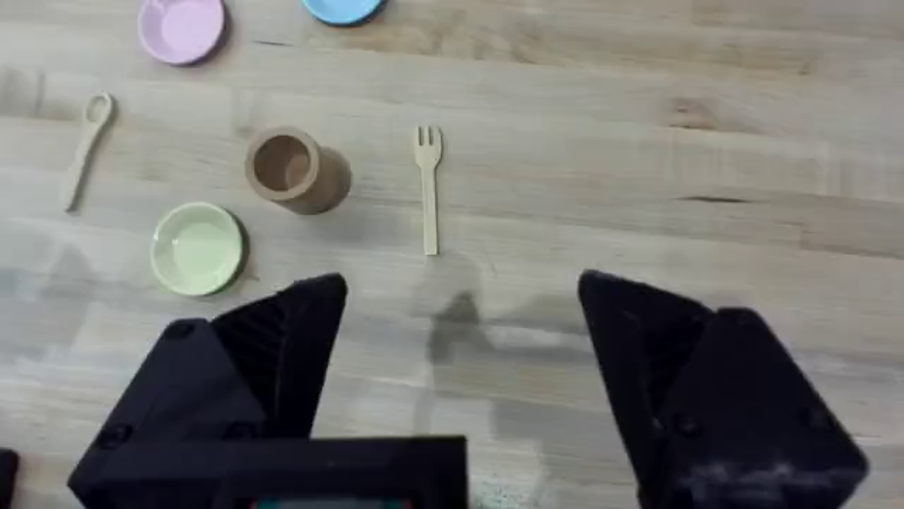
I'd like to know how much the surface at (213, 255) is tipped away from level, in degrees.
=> approximately 3 degrees
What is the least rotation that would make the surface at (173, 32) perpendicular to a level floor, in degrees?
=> approximately 88 degrees
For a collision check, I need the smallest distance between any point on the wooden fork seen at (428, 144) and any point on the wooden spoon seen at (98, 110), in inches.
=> approximately 11 in
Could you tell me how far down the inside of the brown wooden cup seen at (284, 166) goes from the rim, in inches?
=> approximately 2 in
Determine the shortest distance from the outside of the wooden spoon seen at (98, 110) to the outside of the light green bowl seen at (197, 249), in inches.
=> approximately 3 in
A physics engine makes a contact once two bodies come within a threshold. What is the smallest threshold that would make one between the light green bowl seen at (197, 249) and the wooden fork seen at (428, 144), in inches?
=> approximately 6 in
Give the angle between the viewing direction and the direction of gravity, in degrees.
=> approximately 7 degrees
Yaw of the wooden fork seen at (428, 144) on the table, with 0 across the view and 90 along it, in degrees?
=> approximately 89 degrees
